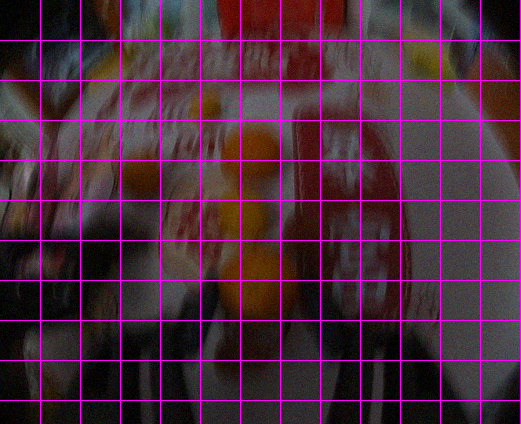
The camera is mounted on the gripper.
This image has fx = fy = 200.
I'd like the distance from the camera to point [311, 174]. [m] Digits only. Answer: 0.152
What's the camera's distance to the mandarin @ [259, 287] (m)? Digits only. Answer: 0.093
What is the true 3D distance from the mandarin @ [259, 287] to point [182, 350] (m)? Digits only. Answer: 0.047
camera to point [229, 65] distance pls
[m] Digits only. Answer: 0.226
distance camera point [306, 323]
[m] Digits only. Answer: 0.117
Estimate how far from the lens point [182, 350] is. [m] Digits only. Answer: 0.062
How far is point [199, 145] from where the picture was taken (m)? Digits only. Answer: 0.173
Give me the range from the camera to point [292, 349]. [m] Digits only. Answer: 0.112
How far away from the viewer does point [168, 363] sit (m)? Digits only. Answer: 0.049
